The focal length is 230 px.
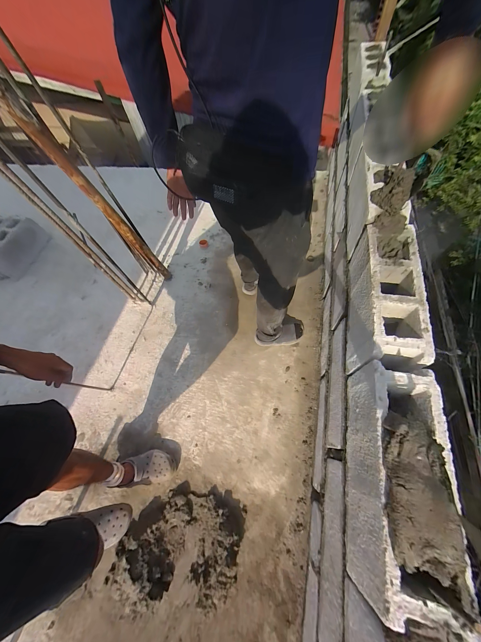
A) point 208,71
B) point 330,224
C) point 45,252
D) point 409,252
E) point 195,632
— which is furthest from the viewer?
point 45,252

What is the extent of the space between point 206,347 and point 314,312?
0.59 m

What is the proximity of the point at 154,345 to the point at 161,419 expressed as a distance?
1.225ft

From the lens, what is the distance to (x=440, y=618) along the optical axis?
32.3 centimetres

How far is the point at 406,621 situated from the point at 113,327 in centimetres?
140.0

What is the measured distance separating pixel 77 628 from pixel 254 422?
876mm

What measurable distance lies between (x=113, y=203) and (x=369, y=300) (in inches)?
41.77

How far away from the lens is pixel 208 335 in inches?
48.61

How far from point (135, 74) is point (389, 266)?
2.381 ft

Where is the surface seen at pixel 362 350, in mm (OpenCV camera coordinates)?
(298, 72, 571)

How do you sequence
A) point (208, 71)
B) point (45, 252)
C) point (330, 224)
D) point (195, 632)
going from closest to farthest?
point (208, 71) < point (195, 632) < point (330, 224) < point (45, 252)

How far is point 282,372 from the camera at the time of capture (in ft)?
3.62

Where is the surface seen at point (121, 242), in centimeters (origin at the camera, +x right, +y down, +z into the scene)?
(-65.5, -43.5, 128.5)

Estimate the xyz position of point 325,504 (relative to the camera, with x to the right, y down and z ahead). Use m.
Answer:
(0.248, 0.539, 0.683)

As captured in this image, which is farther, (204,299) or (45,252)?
(45,252)

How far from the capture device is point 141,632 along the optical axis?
30.15 inches

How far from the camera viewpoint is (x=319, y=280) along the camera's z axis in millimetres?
1284

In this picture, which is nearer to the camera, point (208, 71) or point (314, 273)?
point (208, 71)

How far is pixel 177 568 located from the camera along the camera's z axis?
2.707 feet

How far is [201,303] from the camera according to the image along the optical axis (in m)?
1.32

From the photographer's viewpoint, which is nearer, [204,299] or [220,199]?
[220,199]

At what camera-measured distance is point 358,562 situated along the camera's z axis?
432 mm

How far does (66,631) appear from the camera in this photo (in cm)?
77.5
